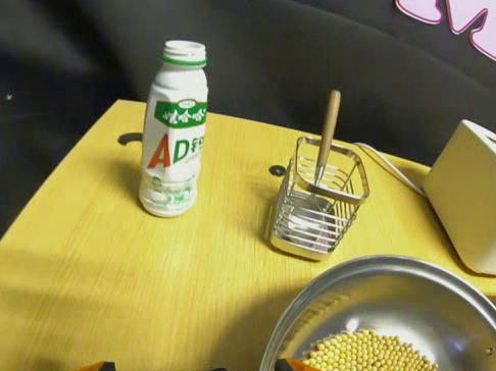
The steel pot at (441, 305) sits 25.3 cm from the camera.
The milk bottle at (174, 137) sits 28.1 cm from the camera.
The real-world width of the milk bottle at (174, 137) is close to 5.5 cm.
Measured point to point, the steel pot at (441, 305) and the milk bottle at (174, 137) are 31.7 cm apart.
